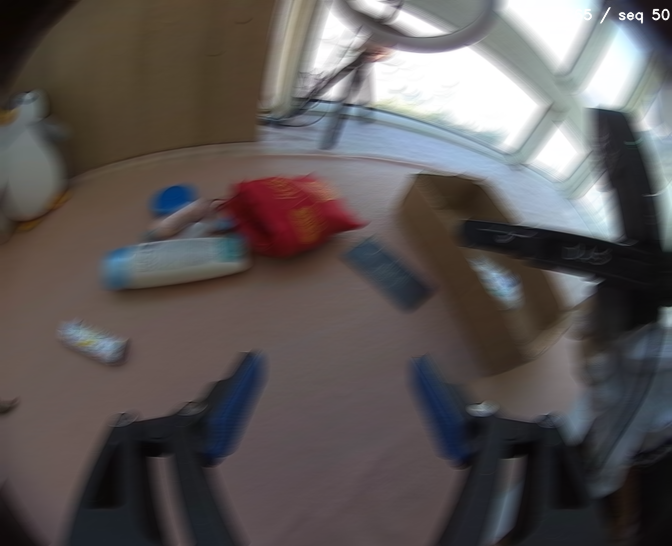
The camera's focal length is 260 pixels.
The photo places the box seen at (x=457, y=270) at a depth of twenty-six centimetres.
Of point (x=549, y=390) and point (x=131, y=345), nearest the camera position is point (x=131, y=345).
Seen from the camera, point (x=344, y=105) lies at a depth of thirty-six centimetres.
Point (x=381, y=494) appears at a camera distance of sixteen centimetres.
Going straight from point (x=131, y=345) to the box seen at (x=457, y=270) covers thirty-three centimetres.
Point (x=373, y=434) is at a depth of nineteen centimetres.
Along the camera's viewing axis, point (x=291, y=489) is fifteen centimetres out.
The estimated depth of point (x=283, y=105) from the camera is forty centimetres.
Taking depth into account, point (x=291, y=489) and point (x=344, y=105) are fifty-one centimetres apart.
